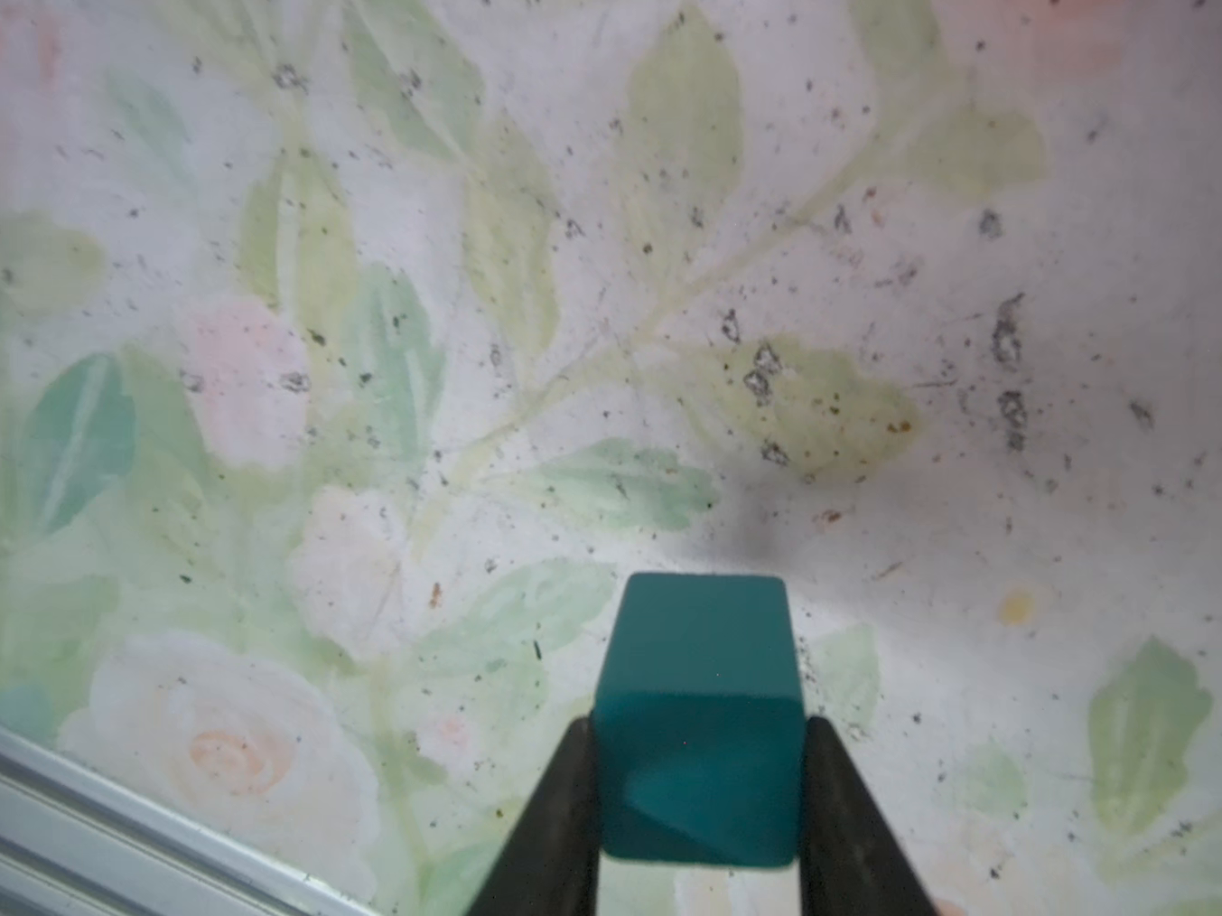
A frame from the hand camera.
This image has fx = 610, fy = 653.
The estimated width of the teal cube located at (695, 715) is 3 cm.
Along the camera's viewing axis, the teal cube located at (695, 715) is 8 cm out.
